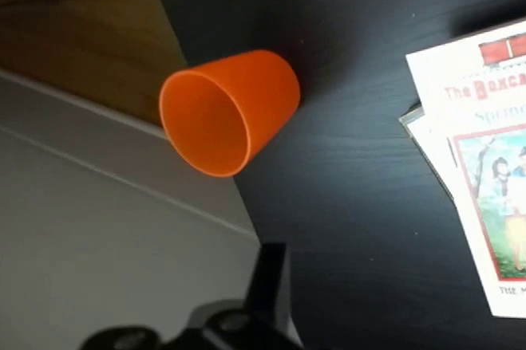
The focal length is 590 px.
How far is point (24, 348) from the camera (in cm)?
76.5
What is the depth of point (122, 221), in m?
0.983
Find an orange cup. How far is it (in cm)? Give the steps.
Position in the image: (222, 128)
Opposite edges: (177, 152), (273, 53)
Size in pixels = sqrt((273 - 177)^2 + (152 - 53)^2) = 138 px
Actual size ≈ 10.1 cm
Distance = focal length * actual size / size in pixels = 590 * 10.1 / 138 = 43.2 cm
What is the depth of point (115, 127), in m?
1.219
